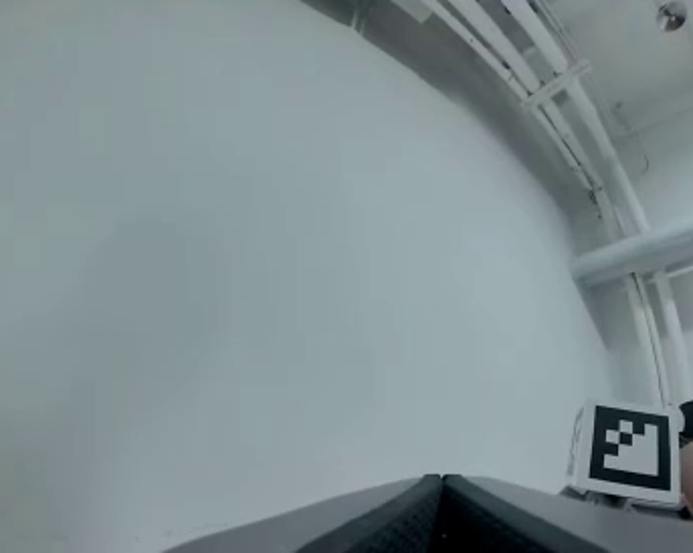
depth to the point at (445, 247) - 94.3 cm
the point at (592, 295) observed depth - 158.9 cm
the point at (504, 364) depth from viewpoint - 86.8 cm
the point at (314, 225) depth estimate - 72.2 cm
the point at (241, 350)–the point at (530, 166) distance - 192.1 cm
the point at (530, 166)/the point at (241, 350) closer to camera - The point at (241, 350)
camera-to-point at (431, 138) distance - 115.7 cm
